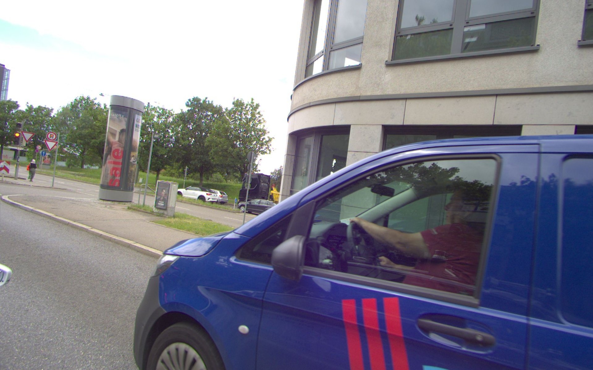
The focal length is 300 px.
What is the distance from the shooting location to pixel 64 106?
52483mm

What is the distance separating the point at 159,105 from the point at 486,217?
41861 millimetres

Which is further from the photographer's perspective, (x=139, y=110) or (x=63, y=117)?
(x=63, y=117)

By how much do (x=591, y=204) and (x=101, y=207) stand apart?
13.5 m

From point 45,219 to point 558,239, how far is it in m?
10.1

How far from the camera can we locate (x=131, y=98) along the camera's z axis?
1441 cm

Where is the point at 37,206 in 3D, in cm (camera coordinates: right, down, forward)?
(-791, 39, 926)

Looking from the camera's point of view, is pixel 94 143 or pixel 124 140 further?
pixel 94 143

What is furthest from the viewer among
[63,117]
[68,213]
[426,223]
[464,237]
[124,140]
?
[63,117]

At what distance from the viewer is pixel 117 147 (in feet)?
46.9

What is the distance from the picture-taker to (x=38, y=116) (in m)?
47.0

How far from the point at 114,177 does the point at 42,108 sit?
48779 mm

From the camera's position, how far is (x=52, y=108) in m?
49.2

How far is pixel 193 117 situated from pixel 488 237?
4331cm

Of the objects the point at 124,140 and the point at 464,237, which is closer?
the point at 464,237

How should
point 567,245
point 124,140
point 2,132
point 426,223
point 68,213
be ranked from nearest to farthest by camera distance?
point 567,245 < point 426,223 < point 68,213 < point 124,140 < point 2,132

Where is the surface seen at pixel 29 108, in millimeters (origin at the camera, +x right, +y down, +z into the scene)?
(-42161, -12854, 47905)

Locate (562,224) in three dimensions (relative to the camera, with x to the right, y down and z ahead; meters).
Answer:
(0.95, 0.11, 1.10)

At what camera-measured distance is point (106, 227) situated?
7.46 metres

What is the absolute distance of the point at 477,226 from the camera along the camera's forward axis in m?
1.53

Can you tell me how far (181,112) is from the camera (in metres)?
41.3

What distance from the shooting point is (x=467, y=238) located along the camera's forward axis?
1.40m

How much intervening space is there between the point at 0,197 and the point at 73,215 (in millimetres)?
5195
